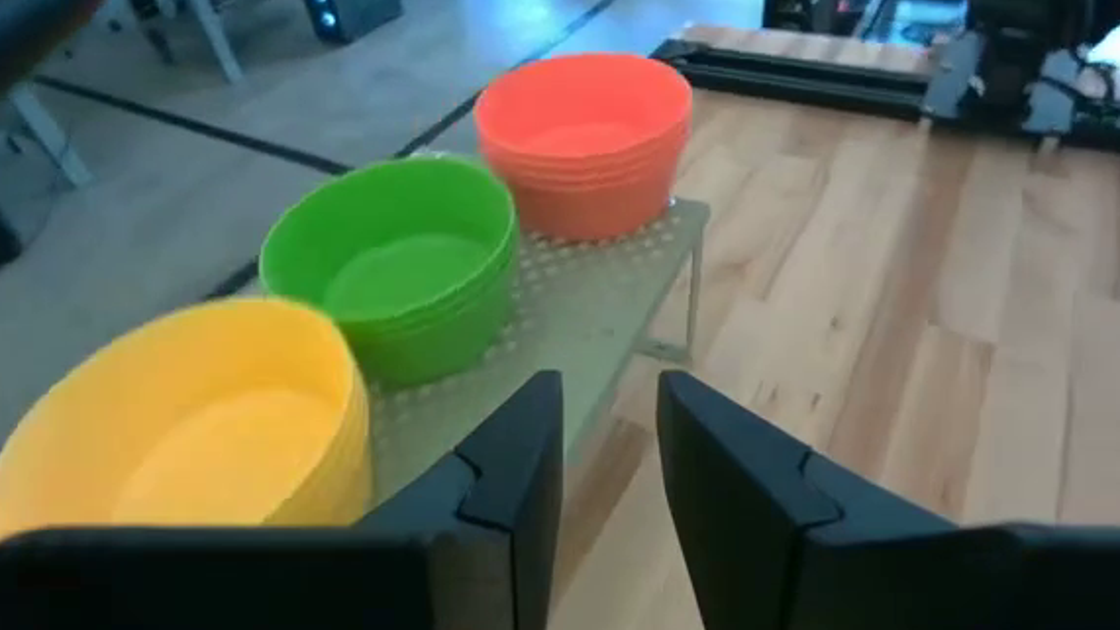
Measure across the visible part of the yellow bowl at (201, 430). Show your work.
Actual size ~ 11.9 cm
Opposite edges: (16, 426), (367, 406)
Apparent size = sqrt((367 - 16)**2 + (426 - 406)**2) = 352 px
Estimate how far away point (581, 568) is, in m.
0.365
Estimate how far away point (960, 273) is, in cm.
50.1
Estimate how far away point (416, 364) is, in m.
0.283
